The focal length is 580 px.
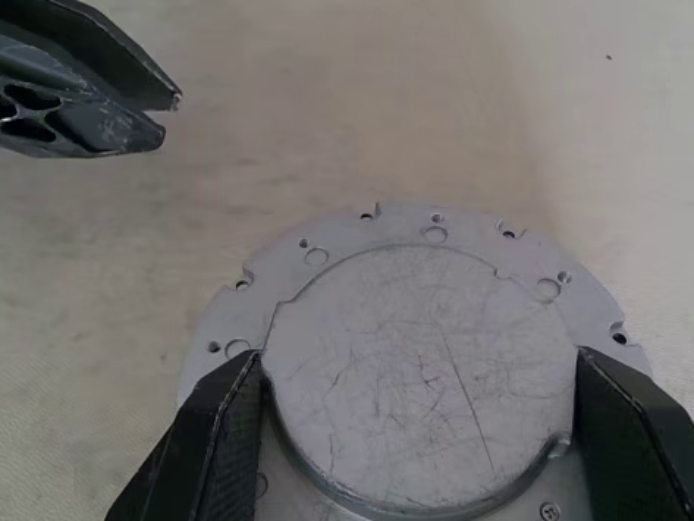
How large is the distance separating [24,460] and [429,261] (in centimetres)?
10.7

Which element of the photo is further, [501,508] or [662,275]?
[662,275]

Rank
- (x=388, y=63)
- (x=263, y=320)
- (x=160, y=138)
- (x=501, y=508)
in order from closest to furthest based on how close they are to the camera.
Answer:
(x=501, y=508) → (x=263, y=320) → (x=160, y=138) → (x=388, y=63)

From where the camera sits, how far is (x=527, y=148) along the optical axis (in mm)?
196

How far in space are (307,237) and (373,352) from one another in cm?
3.2

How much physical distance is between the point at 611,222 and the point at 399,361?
0.353ft

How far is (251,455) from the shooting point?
0.089 meters

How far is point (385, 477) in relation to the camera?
86mm

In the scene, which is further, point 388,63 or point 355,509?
point 388,63

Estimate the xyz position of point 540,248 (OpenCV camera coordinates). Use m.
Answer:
(0.040, -0.002, 0.118)

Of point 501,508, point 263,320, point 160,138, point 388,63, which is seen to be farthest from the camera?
point 388,63

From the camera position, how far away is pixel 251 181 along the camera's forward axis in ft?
0.621

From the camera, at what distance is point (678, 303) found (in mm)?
154

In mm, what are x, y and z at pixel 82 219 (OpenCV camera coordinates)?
(-82, -13, 180)

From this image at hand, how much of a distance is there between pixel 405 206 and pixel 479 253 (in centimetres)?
1.9

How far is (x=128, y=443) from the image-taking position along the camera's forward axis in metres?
0.136

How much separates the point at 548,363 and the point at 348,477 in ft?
0.127

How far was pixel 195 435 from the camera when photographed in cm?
7.5

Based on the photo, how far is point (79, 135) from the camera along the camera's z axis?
5.31 inches

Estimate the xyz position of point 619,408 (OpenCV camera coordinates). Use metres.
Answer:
(0.039, 0.021, 0.081)

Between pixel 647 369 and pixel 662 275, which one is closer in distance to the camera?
pixel 647 369

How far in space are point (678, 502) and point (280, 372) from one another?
2.37 inches

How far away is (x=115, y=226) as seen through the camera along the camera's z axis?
0.178 m
